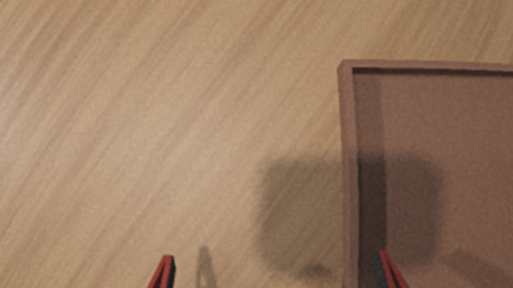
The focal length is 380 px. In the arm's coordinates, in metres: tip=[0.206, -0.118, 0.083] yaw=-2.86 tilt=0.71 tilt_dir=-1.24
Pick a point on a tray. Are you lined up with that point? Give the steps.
Tray: pixel (500, 242)
Where the gripper would land, going straight down: (273, 246)
Error right in the picture: about 0.102 m
Error up in the picture: about -0.006 m
Picture right, in the arm's axes = (cos(yaw), sin(yaw)) = (cos(-2.86), sin(-2.86)) = (-0.961, -0.278)
Picture up, in the arm's axes = (-sin(yaw), cos(yaw)) = (0.278, -0.961)
Move = error right * picture right + error up * picture up = 0.102 * (-0.961, -0.278) + (-0.006) * (0.278, -0.961) = (-0.100, -0.023) m
Goal = tip + move = (0.206, -0.118) + (-0.100, -0.023) = (0.106, -0.141) m
Distance to move = sqrt((-0.100)^2 + (-0.023)^2) = 0.103 m
Lined up (within 0.02 m)? 0.103 >= 0.02, so no
